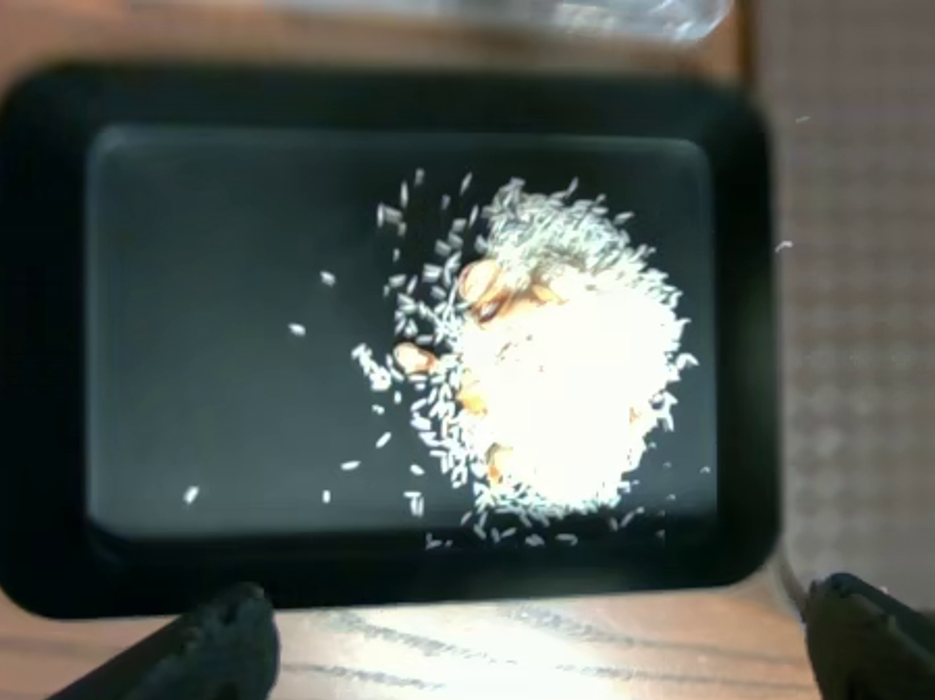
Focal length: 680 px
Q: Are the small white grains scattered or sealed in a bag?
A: Scattered
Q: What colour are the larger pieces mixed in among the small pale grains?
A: The larger pieces are orange-brown.
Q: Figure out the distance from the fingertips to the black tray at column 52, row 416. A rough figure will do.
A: 225 millimetres.
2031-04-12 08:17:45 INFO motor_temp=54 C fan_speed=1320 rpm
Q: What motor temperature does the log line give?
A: The log line gives a motor temperature of 54 C.
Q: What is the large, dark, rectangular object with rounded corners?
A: A black tray
